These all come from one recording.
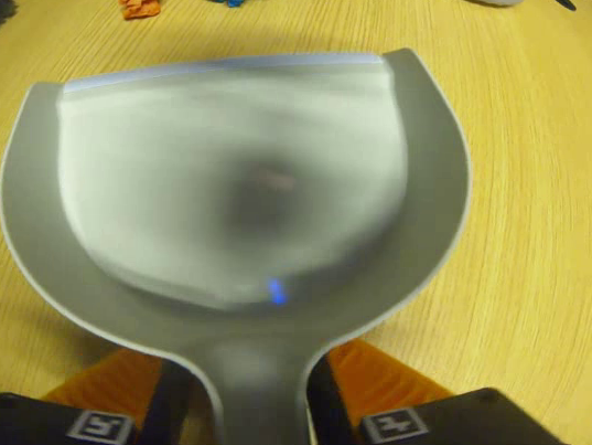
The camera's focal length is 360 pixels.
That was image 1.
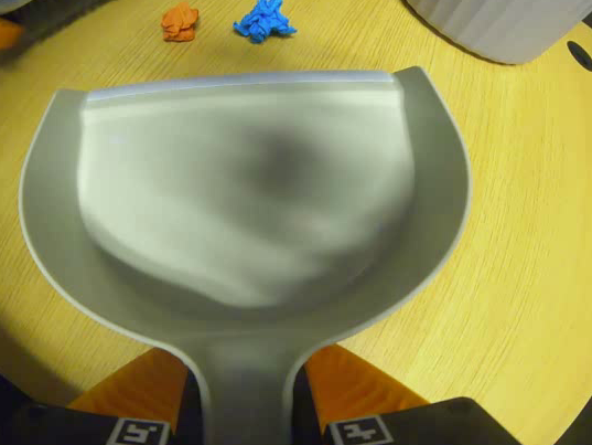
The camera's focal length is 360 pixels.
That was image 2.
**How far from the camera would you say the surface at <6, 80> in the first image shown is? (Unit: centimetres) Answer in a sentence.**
The picture puts the surface at <6, 80> in the first image shown at a depth of 16cm.

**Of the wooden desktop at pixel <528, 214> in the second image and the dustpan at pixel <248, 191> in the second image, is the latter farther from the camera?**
no

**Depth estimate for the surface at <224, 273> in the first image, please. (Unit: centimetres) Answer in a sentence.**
In camera coordinates, the surface at <224, 273> in the first image has a depth of 15cm.

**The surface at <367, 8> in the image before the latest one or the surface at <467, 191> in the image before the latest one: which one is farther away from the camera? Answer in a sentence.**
Comparing how far the surface at <367, 8> in the image before the latest one and the surface at <467, 191> in the image before the latest one are from the camera, the farther is the surface at <367, 8> in the image before the latest one.

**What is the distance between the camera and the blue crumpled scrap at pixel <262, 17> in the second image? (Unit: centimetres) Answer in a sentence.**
Relative to the camera, the blue crumpled scrap at pixel <262, 17> in the second image sits at a depth of 24cm.

